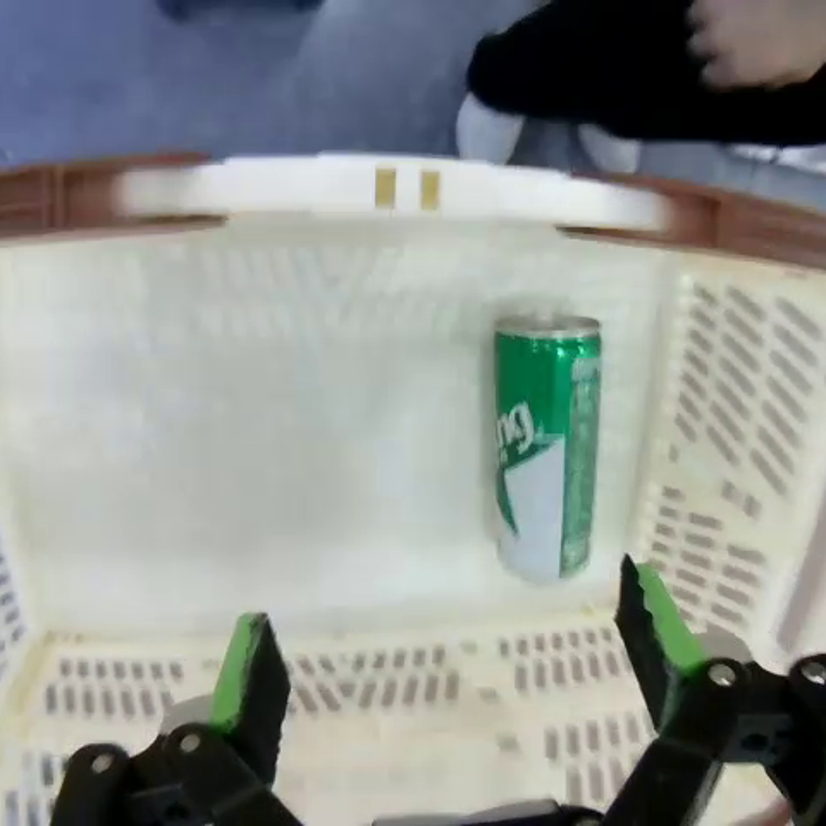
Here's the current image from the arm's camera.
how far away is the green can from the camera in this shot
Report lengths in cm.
The green can sits about 29cm away.
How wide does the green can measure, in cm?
roughly 5cm
